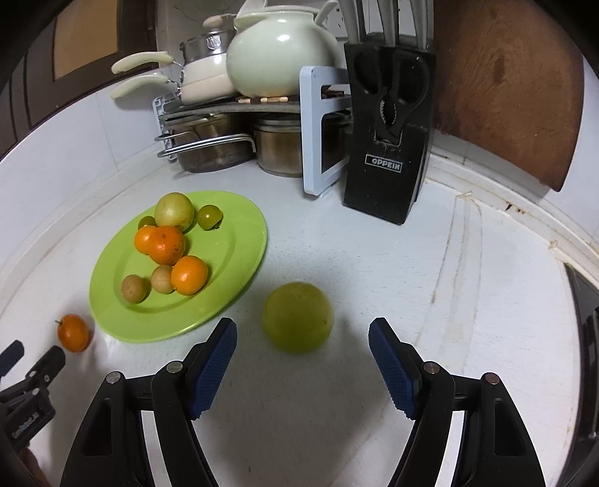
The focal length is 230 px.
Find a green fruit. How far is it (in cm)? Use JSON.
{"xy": [298, 318], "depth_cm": 13.5}
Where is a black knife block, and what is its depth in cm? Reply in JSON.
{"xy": [392, 139], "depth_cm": 20.3}
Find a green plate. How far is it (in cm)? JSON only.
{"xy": [231, 249], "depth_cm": 22.2}
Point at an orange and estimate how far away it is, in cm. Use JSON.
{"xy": [190, 272], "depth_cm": 17.5}
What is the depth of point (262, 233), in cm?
21.8
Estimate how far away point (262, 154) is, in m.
0.339
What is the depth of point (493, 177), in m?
0.278
